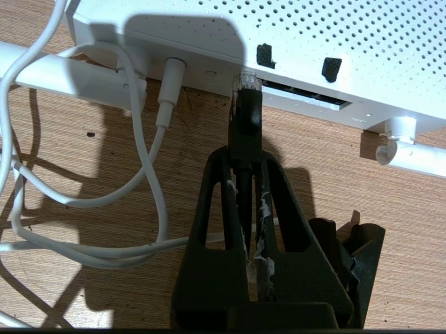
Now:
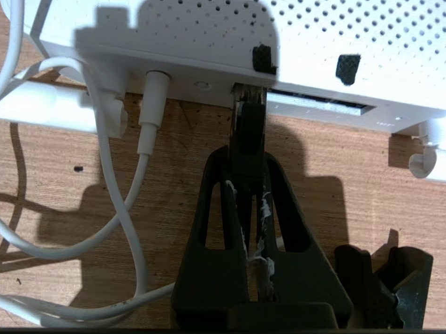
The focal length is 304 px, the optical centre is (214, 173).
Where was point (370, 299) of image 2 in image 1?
[332, 259]
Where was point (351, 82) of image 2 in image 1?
[333, 80]
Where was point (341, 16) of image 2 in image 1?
[327, 27]
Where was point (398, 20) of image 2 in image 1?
[372, 34]
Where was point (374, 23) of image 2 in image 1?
[353, 35]
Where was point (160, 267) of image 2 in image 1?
[156, 226]
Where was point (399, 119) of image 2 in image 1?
[370, 115]
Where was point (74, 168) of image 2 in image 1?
[87, 133]
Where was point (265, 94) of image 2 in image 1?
[259, 83]
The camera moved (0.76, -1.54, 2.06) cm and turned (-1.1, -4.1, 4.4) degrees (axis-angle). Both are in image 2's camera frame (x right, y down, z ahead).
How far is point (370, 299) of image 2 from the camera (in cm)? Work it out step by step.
Match in image 1: (332, 259)
Lens distortion: small
Corrected for the turn = (332, 259) rotated by (1.1, 4.1, -4.4) degrees = (363, 245)
Disparity in y = 245 − 299 = -54 px
Pixels from centre = 245 − 173 = 72 px
Depth = (focal length × move down − pixels from centre × move ahead) ÷ disparity = (304 × (-1.54) − 72 × 2.06) ÷ (-54) = (-468.16 − 148.32) ÷ (-54) = -616.48 ÷ (-54) = 11.4 cm
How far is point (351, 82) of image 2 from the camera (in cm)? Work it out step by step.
Match in image 1: (333, 80)
Lens distortion: small
Corrected for the turn = (333, 80) rotated by (1.1, 4.1, -4.4) degrees = (352, 61)
Disparity in y = 61 − 82 = -21 px
Pixels from centre = 61 − 173 = -112 px
Depth = (focal length × move down − pixels from centre × move ahead) ÷ disparity = (304 × (-1.54) − (-112) × 2.06) ÷ (-21) = (-468.16 − (-230.72)) ÷ (-21) = -237.44 ÷ (-21) = 11.3 cm
